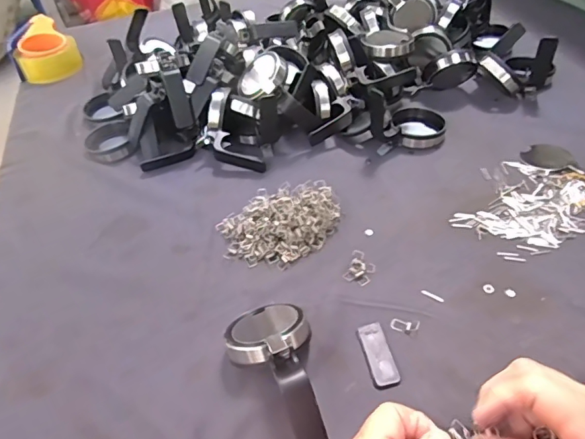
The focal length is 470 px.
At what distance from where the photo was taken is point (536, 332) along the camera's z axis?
392 millimetres

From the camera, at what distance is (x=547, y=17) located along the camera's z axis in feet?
2.622

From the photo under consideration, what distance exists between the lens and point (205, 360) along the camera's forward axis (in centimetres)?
40.4

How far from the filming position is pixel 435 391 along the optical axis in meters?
0.369

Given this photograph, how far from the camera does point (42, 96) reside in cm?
76.0

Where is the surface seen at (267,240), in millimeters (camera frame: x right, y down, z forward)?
(-25, 21, 476)

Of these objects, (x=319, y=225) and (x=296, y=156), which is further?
(x=296, y=156)

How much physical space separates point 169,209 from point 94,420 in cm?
24.5

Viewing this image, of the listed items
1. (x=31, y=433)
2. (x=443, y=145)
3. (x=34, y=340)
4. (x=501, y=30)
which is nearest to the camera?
(x=31, y=433)

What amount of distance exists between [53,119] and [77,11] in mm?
1712

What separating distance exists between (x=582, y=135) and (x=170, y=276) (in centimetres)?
51.8

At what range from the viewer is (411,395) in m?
0.369

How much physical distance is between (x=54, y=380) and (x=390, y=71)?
51.1cm

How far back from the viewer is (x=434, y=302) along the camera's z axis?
0.425 m

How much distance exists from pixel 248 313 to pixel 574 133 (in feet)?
1.536

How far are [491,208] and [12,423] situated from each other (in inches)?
19.11

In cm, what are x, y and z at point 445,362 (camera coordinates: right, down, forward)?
(12.6, 11.8, 38.5)

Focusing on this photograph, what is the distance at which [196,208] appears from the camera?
541 mm

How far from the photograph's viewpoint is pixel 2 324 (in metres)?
0.437

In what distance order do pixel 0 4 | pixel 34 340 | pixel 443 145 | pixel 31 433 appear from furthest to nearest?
1. pixel 0 4
2. pixel 443 145
3. pixel 34 340
4. pixel 31 433

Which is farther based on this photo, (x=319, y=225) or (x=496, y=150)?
(x=496, y=150)

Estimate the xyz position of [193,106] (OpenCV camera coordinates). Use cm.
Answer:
(-12.4, -14.2, 58.6)
